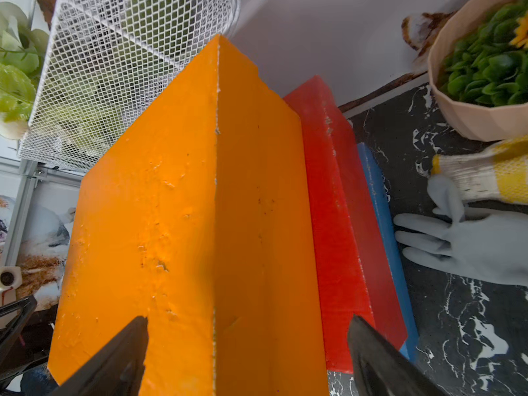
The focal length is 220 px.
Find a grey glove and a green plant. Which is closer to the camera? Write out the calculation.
Grey glove: at (505, 248), depth ≈ 25.9 cm
Green plant: at (492, 73), depth ≈ 22.6 cm
Depths: 22.6 < 25.9
Answer: green plant
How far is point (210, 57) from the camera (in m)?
0.15
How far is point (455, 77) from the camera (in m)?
0.26
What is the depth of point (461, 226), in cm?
27.3
